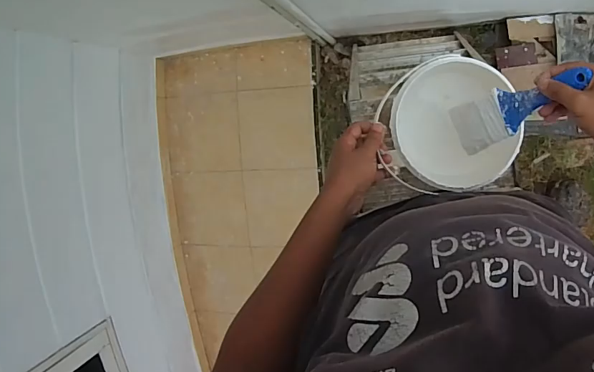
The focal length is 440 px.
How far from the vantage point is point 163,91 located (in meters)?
2.29

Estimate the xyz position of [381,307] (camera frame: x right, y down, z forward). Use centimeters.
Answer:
(5.7, 8.8, 30.4)

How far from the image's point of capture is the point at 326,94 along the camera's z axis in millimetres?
2154

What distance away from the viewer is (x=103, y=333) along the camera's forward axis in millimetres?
1813

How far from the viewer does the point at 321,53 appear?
2.13m

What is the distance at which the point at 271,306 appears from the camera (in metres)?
0.42

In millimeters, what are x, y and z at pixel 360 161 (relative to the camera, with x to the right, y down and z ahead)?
(76, -29, 527)

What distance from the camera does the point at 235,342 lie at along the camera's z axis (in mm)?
421

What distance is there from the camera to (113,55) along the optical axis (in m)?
1.89

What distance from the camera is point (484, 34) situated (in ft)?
6.43

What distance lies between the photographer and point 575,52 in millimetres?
1670
